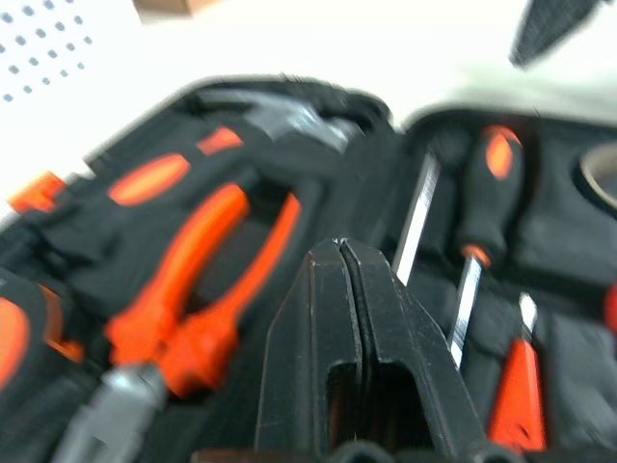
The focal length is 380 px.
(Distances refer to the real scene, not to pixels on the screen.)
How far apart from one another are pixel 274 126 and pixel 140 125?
78mm

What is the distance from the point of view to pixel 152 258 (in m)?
0.15

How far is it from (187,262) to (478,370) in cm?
10.8

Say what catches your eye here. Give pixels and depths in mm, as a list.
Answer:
- small orange tester screwdriver [518,387]: 109 mm

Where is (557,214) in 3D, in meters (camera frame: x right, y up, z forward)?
(0.102, 0.008, 0.153)

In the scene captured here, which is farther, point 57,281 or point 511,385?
point 57,281

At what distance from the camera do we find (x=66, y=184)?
7.40 inches

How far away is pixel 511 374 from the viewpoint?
11.2cm

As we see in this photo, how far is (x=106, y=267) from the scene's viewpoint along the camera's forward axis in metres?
0.15

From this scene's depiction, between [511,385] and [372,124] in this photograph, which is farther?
[372,124]

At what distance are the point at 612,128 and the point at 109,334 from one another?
0.23 meters

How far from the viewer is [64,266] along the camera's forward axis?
6.08 inches

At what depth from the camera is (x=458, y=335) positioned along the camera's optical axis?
122mm

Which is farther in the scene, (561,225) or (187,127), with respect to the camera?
(187,127)

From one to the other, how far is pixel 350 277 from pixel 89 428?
0.312 feet

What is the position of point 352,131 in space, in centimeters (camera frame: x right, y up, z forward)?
(2.4, 5.7, 20.8)

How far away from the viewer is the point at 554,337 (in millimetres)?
119

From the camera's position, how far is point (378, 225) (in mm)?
152
